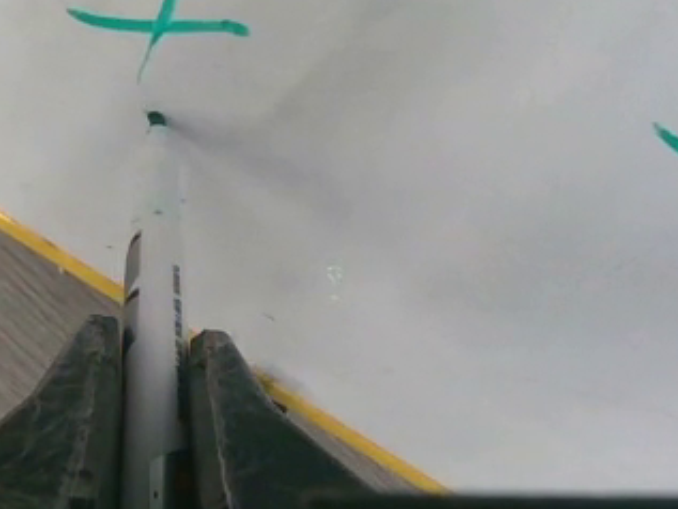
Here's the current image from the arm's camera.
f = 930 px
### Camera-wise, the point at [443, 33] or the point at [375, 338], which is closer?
point at [443, 33]

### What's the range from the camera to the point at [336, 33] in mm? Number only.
149

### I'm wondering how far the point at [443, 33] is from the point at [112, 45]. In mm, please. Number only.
63

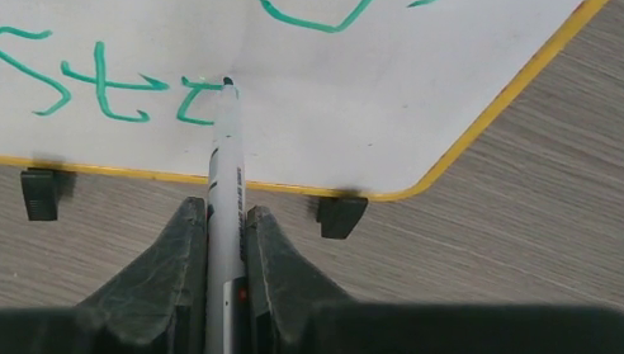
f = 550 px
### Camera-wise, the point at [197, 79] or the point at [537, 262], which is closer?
point at [197, 79]

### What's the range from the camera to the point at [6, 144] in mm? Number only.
215

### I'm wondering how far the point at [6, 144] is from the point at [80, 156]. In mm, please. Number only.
30

